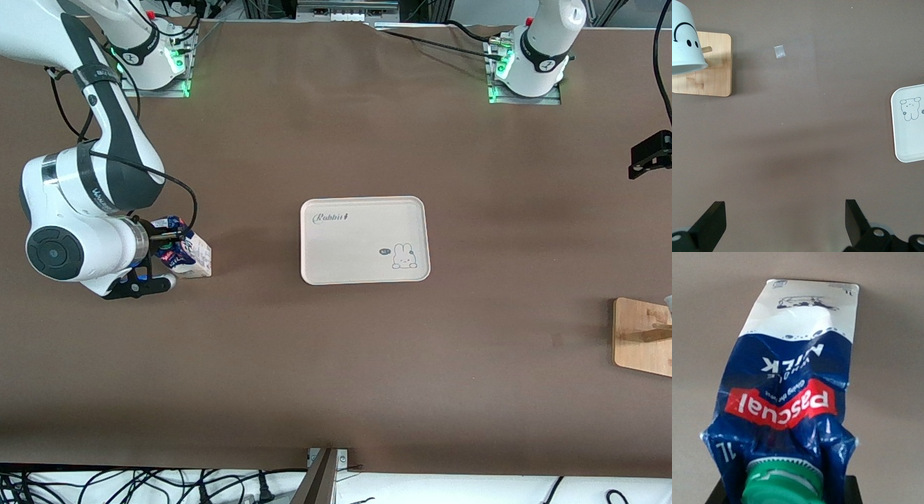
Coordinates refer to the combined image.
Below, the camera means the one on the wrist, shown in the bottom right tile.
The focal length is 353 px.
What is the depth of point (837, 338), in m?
0.187
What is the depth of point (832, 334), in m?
0.188
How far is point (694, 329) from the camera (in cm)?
31.6
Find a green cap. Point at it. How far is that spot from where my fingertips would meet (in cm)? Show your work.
Where the fingertips would meet: at (791, 495), depth ≈ 16.4 cm
Green cap: at (786, 495), depth ≈ 13.0 cm
Ahead = object depth − fingertip depth = 13.0 − 16.4 = -3.4 cm
Right of the fingertips ≈ 0.0 cm
Down from the fingertips ≈ -1.2 cm
Straight-line distance = √(ahead² + right² + down²) = √((-3.4)² + 0.0² + (-1.2)²) = 3.6 cm
